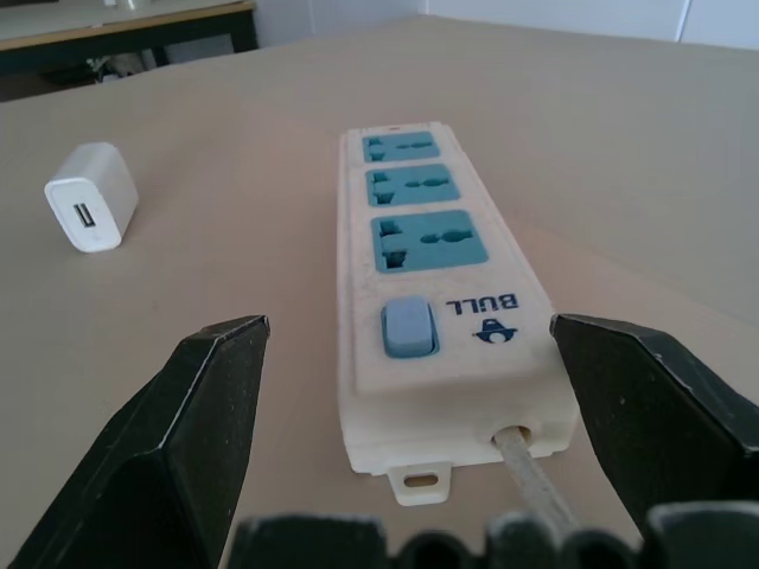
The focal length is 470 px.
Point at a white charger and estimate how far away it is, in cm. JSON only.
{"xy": [90, 199], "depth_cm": 21.3}
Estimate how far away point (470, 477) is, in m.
0.129
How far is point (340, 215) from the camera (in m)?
0.162
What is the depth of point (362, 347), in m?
0.106
